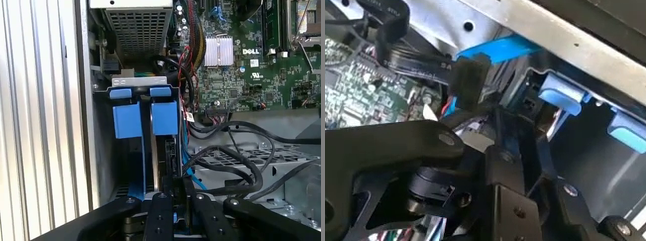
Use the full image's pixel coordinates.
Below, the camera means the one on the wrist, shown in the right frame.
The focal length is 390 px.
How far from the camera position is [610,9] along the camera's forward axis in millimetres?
120

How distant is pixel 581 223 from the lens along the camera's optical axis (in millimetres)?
107

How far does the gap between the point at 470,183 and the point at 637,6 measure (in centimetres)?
7.3

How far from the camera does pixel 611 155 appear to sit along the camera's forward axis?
0.207 meters

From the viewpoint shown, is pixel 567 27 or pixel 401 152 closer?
pixel 401 152

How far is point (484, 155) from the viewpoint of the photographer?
123mm

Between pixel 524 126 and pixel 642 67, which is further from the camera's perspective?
pixel 524 126

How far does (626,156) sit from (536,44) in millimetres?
89

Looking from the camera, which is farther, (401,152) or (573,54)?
(573,54)

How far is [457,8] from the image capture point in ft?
0.639

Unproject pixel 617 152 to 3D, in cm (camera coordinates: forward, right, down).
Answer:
(20.4, 7.0, 1.7)

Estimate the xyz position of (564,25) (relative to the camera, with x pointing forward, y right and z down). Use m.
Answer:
(0.124, 0.025, -0.030)

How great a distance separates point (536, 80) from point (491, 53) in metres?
0.036

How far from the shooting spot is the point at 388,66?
11.6cm

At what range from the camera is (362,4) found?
0.175m

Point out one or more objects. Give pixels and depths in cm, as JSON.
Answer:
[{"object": "black connector", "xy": [470, 82], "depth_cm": 11.2}]

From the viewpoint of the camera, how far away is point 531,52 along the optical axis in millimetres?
142

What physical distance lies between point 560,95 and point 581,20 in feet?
0.098
